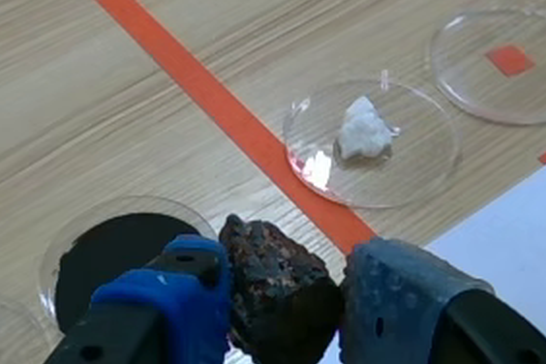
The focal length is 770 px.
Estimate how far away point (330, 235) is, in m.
0.371
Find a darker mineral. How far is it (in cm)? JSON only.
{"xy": [285, 295], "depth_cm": 14.7}
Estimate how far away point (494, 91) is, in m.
0.412
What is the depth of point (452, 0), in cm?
45.4
